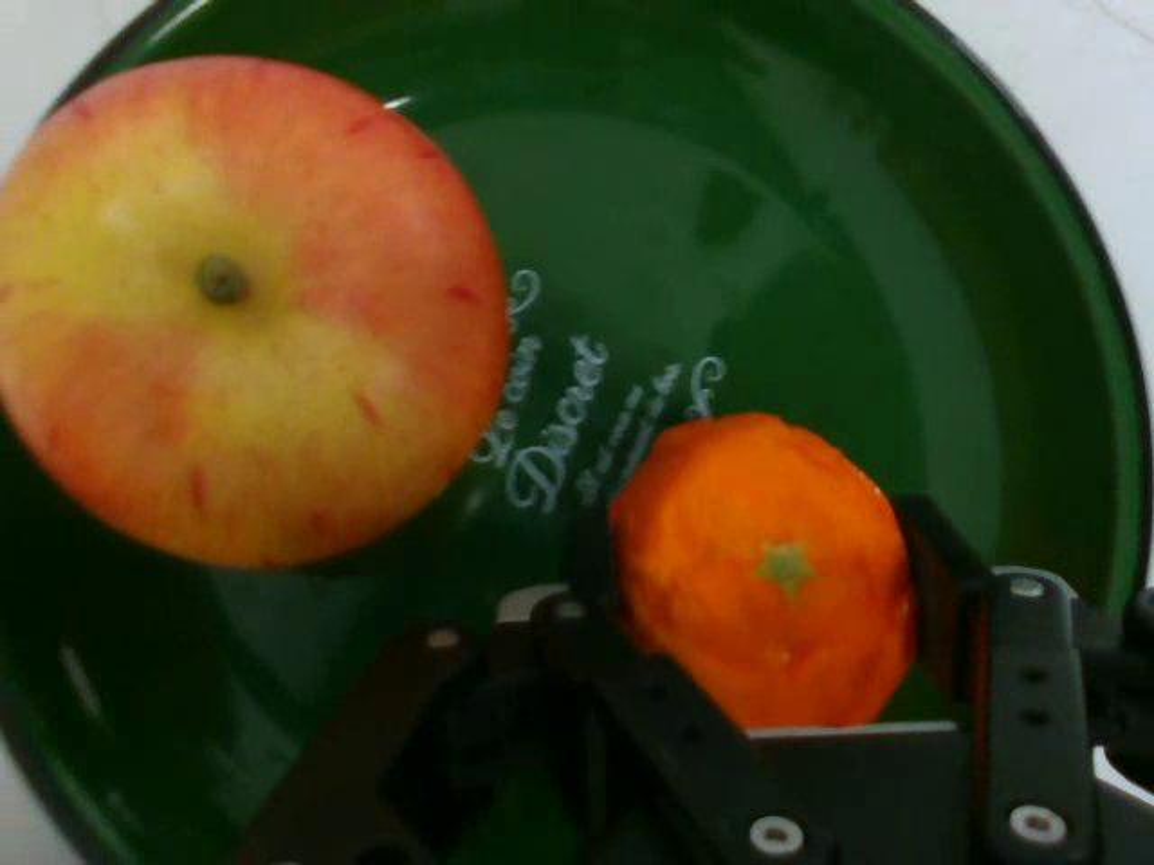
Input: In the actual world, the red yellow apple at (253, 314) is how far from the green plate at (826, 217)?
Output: 13.0 centimeters
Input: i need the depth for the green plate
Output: 23.5 centimeters
